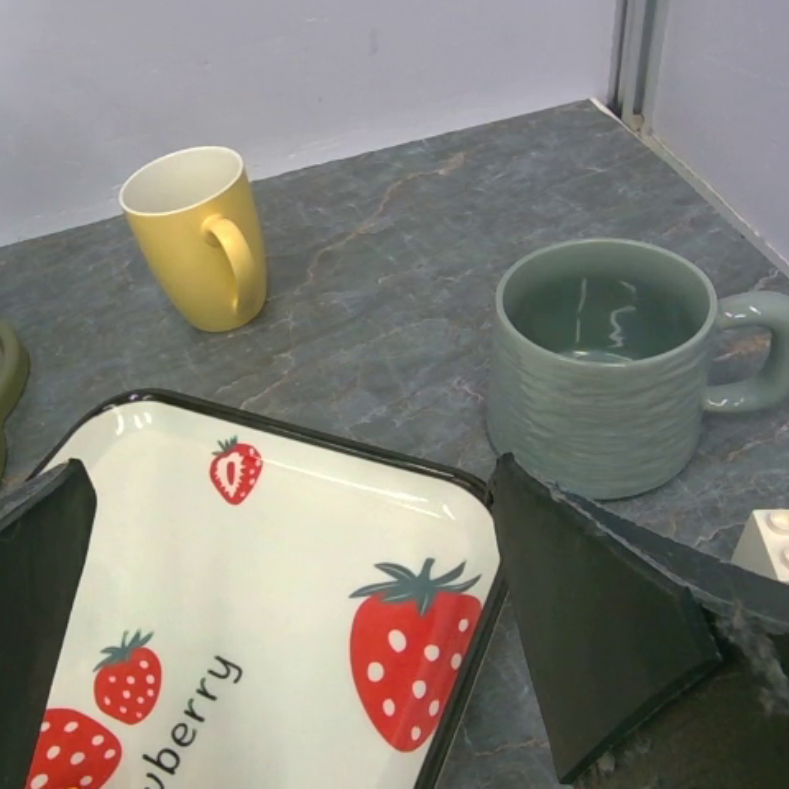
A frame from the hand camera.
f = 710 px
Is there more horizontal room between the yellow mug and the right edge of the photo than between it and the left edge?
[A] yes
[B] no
A
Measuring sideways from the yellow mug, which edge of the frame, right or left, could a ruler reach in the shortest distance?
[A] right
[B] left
B
